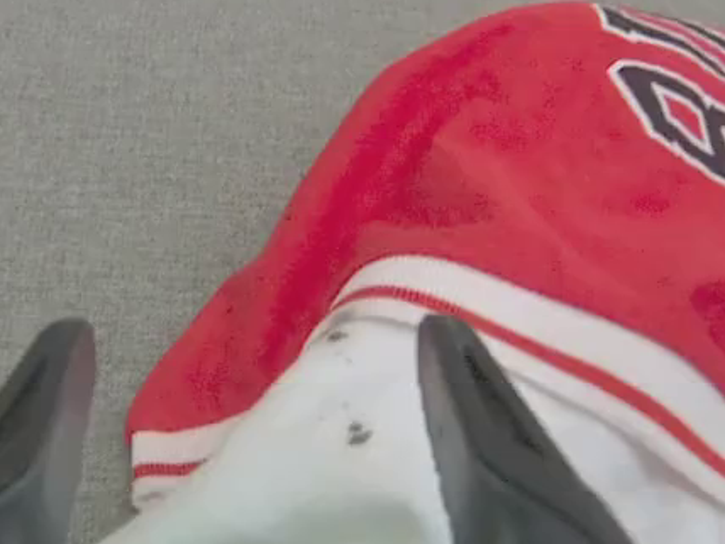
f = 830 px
[request] Work out which of point (536, 195) and point (470, 526) is closer to the camera.
[reply] Point (470, 526)
[request] Is point (310, 219) nearer the camera than point (475, 356), or is it the reverse?
[reply] Point (475, 356)
[request] In terms of distance to the camera, which is greater: point (624, 161) or point (304, 65)?
[reply] Point (304, 65)
[request] Check whether the distance from the camera to point (199, 114) is below 40 cm. Write 1 for yes and 0 for no.
[reply] 1
